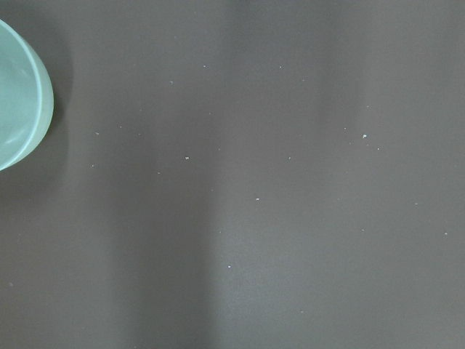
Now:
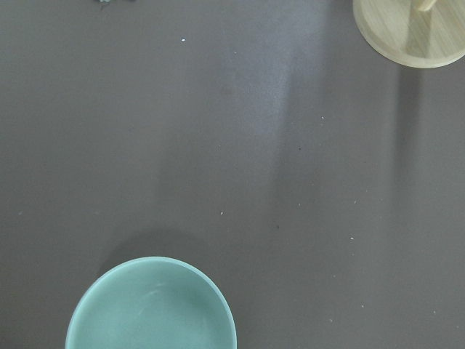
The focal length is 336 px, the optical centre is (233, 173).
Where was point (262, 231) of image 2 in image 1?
out of view
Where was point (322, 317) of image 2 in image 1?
[163, 79]
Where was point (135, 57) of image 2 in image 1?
out of view
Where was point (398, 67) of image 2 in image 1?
out of view
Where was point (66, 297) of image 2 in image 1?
out of view
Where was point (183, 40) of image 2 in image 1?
out of view
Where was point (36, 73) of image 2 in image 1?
out of view
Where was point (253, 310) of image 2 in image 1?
[93, 77]
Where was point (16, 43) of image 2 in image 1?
out of view
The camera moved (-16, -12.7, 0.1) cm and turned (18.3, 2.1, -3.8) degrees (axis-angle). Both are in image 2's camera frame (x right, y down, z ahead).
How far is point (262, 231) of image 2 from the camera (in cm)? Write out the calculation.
In image 1: out of view, so can't triangulate
Depth ≈ 33.9 cm
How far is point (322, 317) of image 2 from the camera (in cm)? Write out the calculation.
In image 1: (163, 79)
Lens distortion: small
Without the rotation = (163, 79) rotated by (-18.3, -2.1, 3.8) degrees = (156, 184)
Shift in x = 156 - 322 = -166 px
Pixels from centre = 156 - 233 = -77 px
Depth = (focal length · move right - pixels from centre · move ahead) / shift = (336 · (-16) - (-77) · 0.1) / (-166) = (-5376 - (-7.7)) / (-166) = -5368.3 / (-166) = 32.3 cm
